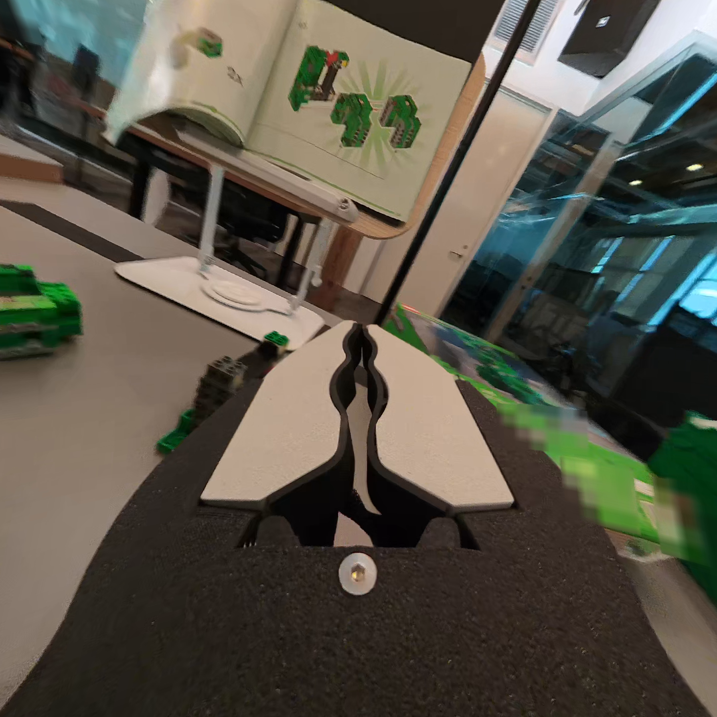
Prompt: Is the surface at (677, 153) more in the foreground than the surface at (663, 667)? Write 1 for yes and 0 for no.
Response: 0

Prompt: Work out how far the surface at (542, 253) is from the camera's viewpoint. Tell me briefly.
Response: 3.39 meters.

Prompt: How much is the distance from the surface at (372, 358) to the surface at (663, 667)? Tell me briefly.
Response: Best guess: 0.08 meters.

Prompt: What's the length of the vector from the surface at (320, 22) to the surface at (677, 153)? Tell me briefly.
Response: Looks like 5.06 meters.

Prompt: How far into the scene is the surface at (320, 22), counting from the camera? Answer in a sentence.
Response: I'd estimate 0.33 meters.

Prompt: Please report the distance between the lens and the surface at (653, 62). Tell me briefly.
Response: About 2.04 meters.

Prompt: which one is more distant the surface at (372, 358) or the surface at (575, 136)
Tell me briefly.
Response: Farther: the surface at (575, 136)

